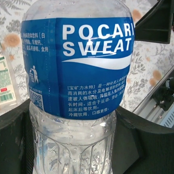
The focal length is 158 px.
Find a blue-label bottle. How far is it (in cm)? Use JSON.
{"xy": [77, 65], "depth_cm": 6.9}
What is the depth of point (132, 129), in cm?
7.2
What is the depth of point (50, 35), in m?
0.07
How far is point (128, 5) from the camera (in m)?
0.65
